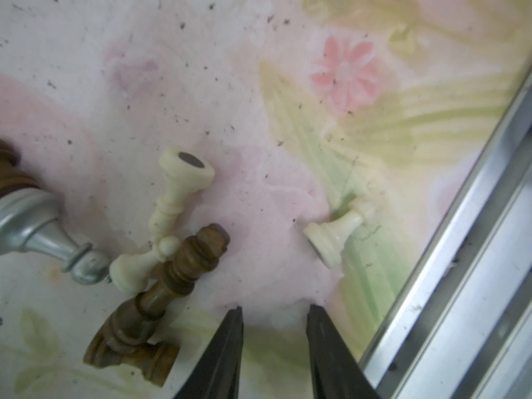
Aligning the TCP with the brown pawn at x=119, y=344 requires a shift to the left.
